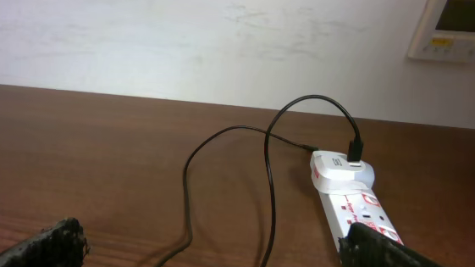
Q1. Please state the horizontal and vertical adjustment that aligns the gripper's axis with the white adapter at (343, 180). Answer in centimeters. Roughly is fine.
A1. 15 to the right and 12 down

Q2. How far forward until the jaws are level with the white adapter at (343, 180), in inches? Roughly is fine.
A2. 8

